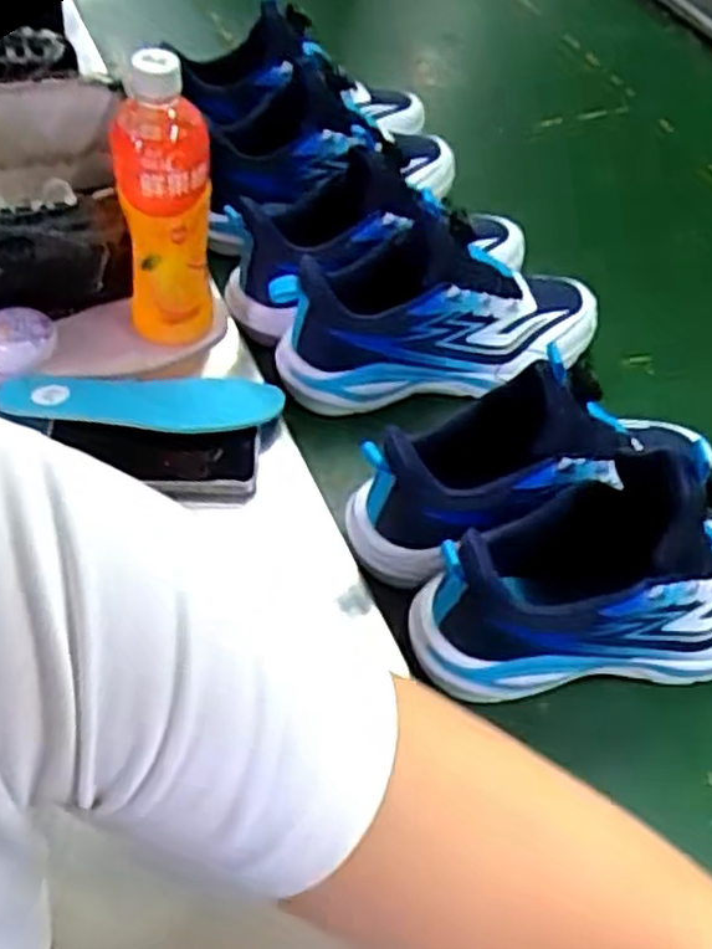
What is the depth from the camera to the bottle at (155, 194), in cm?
62.9
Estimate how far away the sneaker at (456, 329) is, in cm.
71.2
